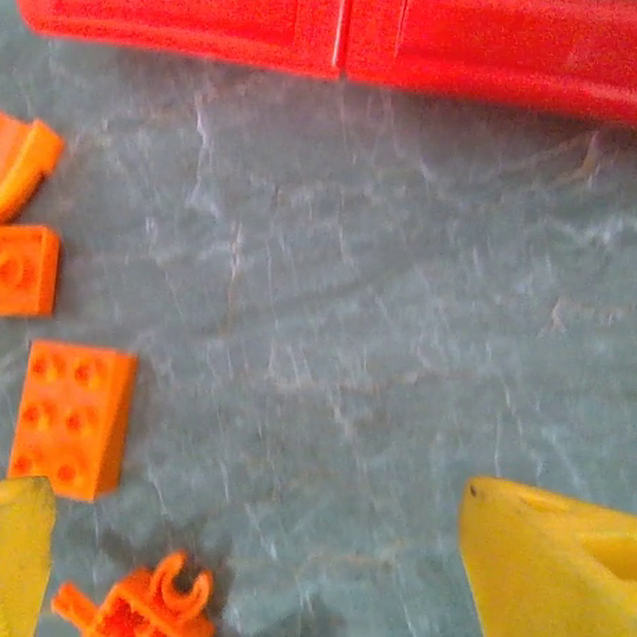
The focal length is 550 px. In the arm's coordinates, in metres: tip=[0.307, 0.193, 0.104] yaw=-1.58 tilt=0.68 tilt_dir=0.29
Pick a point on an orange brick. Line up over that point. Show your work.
Orange brick: at (73, 417)
Going straight down, the gripper lands at: (321, 456)
Gap right in the picture ≈ -0.078 m
Gap up in the picture ≈ 0.012 m
Picture right, in the arm's axes = (cos(yaw), sin(yaw)) = (cos(-1.58), sin(-1.58)) = (-0.009, -1.000)
Picture up, in the arm's axes = (-sin(yaw), cos(yaw)) = (1.000, -0.009)
Move = gap right · picture right + gap up · picture up = -0.078 · (-0.009, -1.000) + 0.012 · (1.000, -0.009) = (0.013, 0.078) m
Goal = tip + move = (0.307, 0.193) + (0.013, 0.078) = (0.320, 0.271) m
Length of the move = √(0.013² + 0.078²) = 0.079 m
Lined up before the move (within 0.02 m)? 0.079 ≥ 0.02, so no
